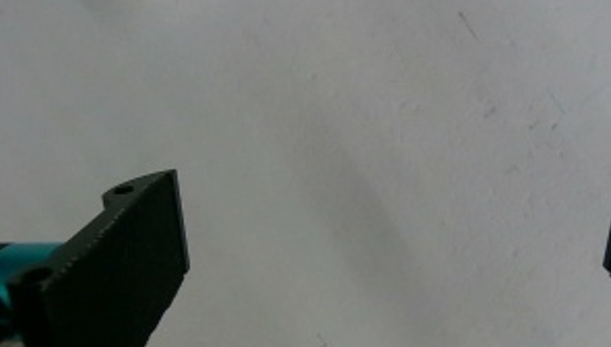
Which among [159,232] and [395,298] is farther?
[395,298]

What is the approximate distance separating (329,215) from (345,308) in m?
0.042

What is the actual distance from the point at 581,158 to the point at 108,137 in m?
0.209

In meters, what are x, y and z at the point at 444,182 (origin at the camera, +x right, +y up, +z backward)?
(0.062, -0.004, -0.194)

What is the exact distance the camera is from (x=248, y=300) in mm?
203

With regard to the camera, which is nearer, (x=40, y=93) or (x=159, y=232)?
(x=159, y=232)

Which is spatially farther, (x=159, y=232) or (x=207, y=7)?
(x=207, y=7)

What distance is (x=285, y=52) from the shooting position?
195mm

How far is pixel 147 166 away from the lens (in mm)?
201

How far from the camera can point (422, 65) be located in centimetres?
19.2

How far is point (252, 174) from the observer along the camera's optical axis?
0.652 ft

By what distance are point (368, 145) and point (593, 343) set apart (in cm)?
13.8

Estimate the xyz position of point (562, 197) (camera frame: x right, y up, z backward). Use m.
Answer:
(0.116, -0.011, -0.192)

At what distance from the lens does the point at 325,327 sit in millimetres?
202

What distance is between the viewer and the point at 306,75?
195mm

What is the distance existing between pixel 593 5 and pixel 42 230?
26.2 centimetres

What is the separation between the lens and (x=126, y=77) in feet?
0.653

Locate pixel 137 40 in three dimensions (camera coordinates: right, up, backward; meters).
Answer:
(-0.072, 0.057, -0.198)

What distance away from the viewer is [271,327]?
203 mm

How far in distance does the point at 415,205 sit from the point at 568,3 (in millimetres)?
113

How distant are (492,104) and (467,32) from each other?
3.4 cm
